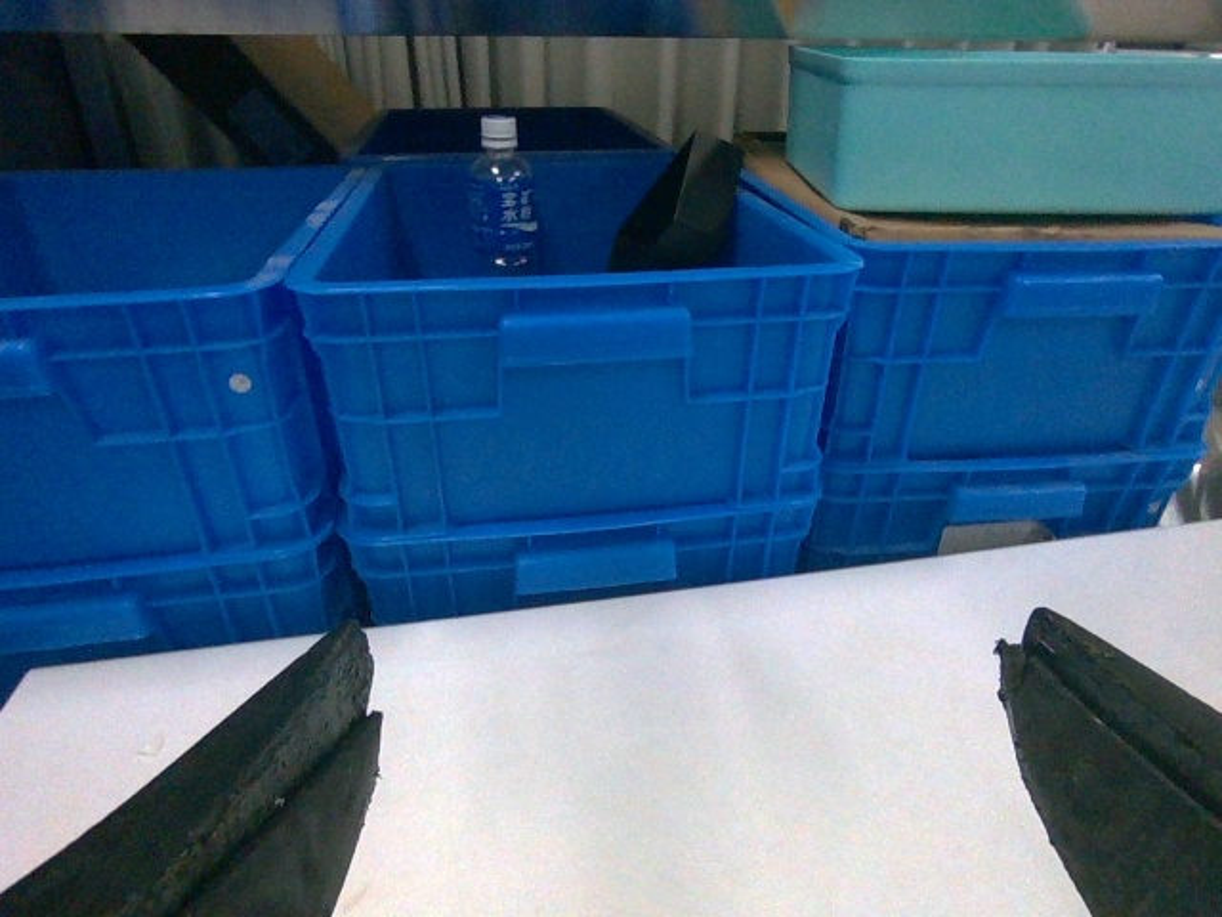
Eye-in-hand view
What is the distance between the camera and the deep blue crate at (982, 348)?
The depth is 50.9 centimeters.
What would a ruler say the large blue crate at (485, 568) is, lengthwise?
28.8 centimeters, roughly.
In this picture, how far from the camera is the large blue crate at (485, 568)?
It's 48.7 centimeters away.
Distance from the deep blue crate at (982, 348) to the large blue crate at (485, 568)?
Looks like 35.4 centimeters.
